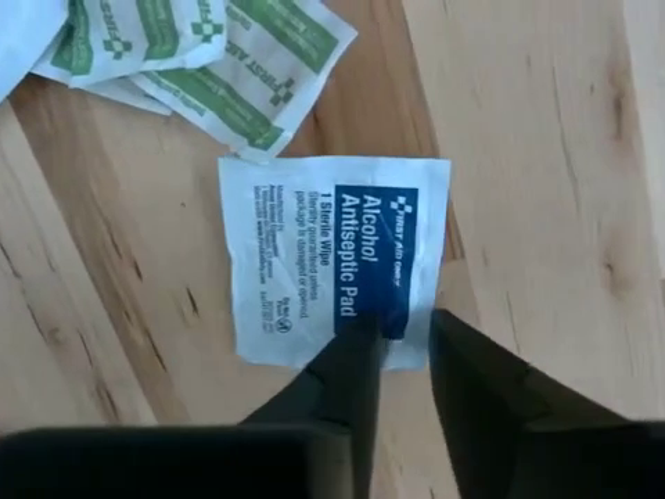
**Question:** Camera distance of the alcohol pad packet @ (330,257)? A rough figure will do.
**Answer:** 0.08 m

**Question:** Which sits further from the lens, the spot at (570,460) or the spot at (189,96)?
**Answer:** The spot at (189,96)

**Question:** If I'm looking through this camera, how far away is the spot at (164,394)? A rough figure will do.
**Answer:** 0.10 m

**Question:** How far back from the lens is the spot at (360,176)? A rough figure will do.
**Answer:** 0.08 m

**Question:** Find the depth of the spot at (172,361). A rough figure will do.
**Answer:** 0.10 m

**Question:** Estimate the real-world distance between the alcohol pad packet @ (330,257) and the spot at (189,96). A rough figure will do.
**Answer:** 0.04 m

